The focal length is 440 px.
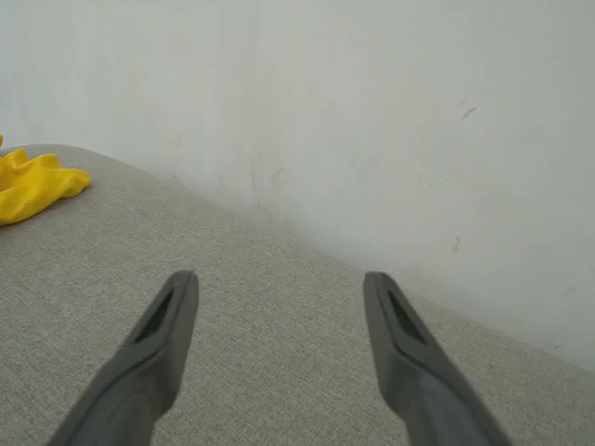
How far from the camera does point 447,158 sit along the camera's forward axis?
410 mm

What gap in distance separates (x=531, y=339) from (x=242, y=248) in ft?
0.965

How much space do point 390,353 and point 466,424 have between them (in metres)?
0.022

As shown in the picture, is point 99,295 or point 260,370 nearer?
point 260,370

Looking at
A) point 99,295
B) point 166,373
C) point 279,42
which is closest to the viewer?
point 166,373

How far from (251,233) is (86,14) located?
18.72 inches

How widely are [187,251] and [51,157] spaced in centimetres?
20.9

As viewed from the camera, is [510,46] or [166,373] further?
[510,46]

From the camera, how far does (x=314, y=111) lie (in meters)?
0.475

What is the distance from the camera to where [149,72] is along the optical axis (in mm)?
605

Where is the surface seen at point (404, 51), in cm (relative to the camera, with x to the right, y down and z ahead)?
(9.5, -15.4, 39.5)

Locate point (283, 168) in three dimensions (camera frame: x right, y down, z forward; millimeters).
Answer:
(-18, -66, 531)

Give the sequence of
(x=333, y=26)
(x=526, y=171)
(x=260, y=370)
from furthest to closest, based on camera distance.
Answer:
(x=333, y=26) → (x=526, y=171) → (x=260, y=370)

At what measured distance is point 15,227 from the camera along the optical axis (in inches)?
13.64

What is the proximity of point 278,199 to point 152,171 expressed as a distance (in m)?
0.251

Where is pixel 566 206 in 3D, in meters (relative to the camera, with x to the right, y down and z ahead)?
(0.223, -0.014, 0.367)

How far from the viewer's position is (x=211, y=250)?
1.178 feet

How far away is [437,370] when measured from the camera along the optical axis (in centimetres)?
7.8

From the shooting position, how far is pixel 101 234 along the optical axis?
35.6cm

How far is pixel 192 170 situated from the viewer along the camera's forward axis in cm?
63.2

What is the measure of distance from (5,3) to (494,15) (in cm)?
81.5

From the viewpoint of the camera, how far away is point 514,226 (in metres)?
0.398

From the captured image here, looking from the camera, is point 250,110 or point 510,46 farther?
point 250,110
